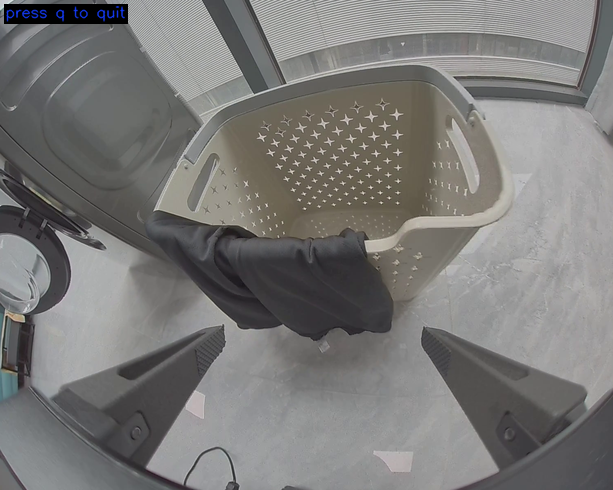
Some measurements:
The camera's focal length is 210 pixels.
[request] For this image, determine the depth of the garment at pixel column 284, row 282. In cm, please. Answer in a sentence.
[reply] The depth is 21.1 cm.
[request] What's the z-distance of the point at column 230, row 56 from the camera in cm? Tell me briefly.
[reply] About 61.9 cm.
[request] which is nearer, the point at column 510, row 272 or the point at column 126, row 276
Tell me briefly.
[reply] Going with the point at column 510, row 272.
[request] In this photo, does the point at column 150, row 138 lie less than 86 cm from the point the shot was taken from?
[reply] yes
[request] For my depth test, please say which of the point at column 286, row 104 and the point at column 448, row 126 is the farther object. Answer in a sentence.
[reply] The point at column 286, row 104 is more distant.
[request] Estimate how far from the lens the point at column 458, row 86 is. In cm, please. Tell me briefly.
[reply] Maybe 15.9 cm.
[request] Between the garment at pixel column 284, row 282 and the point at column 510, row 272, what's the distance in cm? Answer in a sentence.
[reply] My estimate is 48.8 cm.
